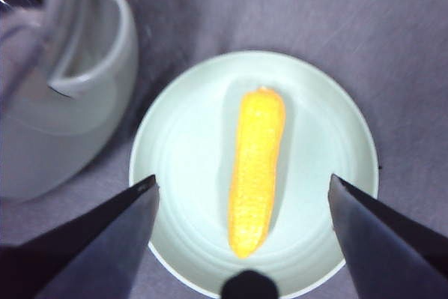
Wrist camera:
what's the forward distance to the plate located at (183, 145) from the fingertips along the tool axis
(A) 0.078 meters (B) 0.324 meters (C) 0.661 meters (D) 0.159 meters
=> (D)
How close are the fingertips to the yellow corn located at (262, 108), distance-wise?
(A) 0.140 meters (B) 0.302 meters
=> (A)
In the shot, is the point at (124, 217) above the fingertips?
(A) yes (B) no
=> (B)
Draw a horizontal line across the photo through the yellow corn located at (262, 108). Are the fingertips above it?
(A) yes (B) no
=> (B)
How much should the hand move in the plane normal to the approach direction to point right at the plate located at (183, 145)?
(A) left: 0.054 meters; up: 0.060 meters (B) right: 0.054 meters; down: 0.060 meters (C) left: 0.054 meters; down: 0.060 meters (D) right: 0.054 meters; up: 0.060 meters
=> (C)
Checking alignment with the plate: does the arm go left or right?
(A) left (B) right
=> (A)
